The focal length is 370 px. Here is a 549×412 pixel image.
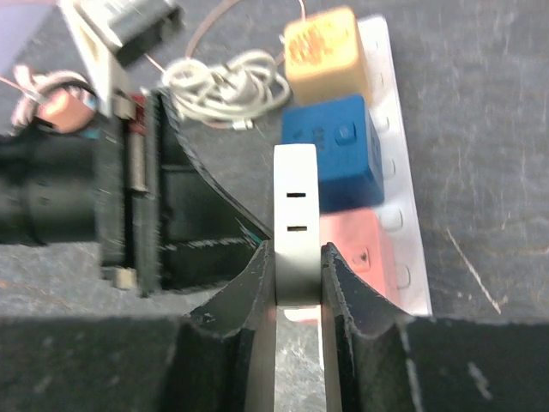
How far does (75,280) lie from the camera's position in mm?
407

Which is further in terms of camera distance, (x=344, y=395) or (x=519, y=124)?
(x=519, y=124)

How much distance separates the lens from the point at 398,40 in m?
0.354

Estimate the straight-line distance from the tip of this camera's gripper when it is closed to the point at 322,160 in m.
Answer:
0.100

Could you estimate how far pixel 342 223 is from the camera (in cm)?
21.5

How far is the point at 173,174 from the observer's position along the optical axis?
0.610ft

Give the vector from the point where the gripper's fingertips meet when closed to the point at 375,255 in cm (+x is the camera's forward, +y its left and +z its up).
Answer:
(5.2, -4.5, -1.0)

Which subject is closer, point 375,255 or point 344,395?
point 344,395

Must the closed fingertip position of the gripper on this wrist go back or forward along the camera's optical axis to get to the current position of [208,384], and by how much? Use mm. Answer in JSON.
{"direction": "back", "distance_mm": 104}

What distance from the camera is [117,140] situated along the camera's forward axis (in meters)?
0.172

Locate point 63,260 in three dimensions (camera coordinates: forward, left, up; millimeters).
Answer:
(424, 230, -60)

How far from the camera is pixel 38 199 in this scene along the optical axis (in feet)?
0.589

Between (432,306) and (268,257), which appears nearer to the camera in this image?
(268,257)

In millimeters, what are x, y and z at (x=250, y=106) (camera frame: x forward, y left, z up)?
(370, 23, 99)

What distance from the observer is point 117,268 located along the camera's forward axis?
172 millimetres

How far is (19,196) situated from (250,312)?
15.0cm

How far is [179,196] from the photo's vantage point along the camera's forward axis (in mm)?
189

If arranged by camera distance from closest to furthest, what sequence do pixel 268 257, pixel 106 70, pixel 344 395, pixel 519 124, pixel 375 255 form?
pixel 344 395, pixel 268 257, pixel 106 70, pixel 375 255, pixel 519 124

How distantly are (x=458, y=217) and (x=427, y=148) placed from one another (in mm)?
65

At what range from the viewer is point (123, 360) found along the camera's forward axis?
33mm

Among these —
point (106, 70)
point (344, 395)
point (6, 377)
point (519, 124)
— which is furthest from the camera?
point (519, 124)

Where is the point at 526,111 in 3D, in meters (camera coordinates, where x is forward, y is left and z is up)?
(0.282, -0.203, 0.077)

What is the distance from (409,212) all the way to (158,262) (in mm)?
175

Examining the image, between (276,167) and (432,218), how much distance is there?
189mm

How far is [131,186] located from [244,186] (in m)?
0.192

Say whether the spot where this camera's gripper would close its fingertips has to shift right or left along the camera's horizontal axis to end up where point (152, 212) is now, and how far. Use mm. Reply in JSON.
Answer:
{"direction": "left", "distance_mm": 67}

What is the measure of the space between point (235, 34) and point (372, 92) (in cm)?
21.7
